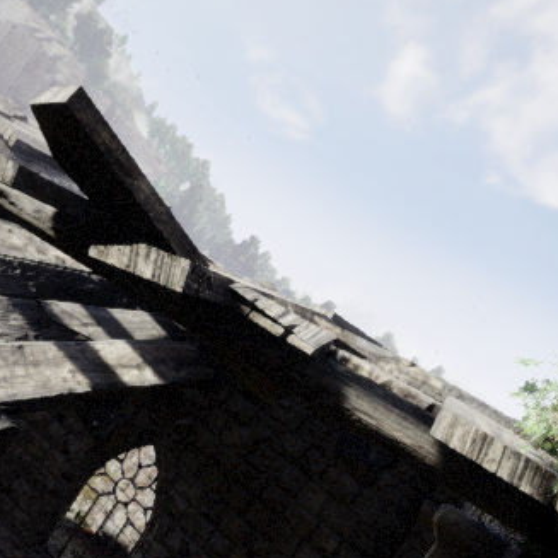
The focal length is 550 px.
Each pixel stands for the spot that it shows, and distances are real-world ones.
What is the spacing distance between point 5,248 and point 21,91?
248ft

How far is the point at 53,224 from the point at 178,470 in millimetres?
6446

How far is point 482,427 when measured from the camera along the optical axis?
2.75m

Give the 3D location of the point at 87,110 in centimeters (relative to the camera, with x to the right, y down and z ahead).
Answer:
(-102, -89, 287)

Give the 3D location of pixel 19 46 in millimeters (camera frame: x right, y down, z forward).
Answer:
(-33933, -30146, 69893)

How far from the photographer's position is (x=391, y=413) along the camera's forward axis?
2973 mm

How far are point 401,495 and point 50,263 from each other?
609 cm

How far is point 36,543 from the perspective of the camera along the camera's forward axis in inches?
377

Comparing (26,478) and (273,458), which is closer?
(273,458)

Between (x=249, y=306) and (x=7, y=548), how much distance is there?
938 centimetres

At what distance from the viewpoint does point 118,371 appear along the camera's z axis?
4798 mm

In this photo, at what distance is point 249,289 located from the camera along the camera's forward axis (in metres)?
2.99

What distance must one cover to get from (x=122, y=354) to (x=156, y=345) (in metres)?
0.59

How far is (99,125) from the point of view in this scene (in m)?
2.95

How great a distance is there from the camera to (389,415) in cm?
297

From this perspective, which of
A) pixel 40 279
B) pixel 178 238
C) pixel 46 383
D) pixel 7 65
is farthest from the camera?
pixel 7 65

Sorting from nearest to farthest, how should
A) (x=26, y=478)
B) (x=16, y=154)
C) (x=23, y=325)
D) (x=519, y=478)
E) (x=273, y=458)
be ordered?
1. (x=519, y=478)
2. (x=23, y=325)
3. (x=16, y=154)
4. (x=273, y=458)
5. (x=26, y=478)

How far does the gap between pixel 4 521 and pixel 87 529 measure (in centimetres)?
893

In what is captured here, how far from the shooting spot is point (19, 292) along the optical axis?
15.7 feet

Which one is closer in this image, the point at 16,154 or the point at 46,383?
the point at 46,383

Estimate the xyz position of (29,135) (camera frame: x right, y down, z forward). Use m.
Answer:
(-3.60, -2.05, 7.69)

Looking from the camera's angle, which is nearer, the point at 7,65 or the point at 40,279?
the point at 40,279

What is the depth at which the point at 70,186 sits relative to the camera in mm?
7875
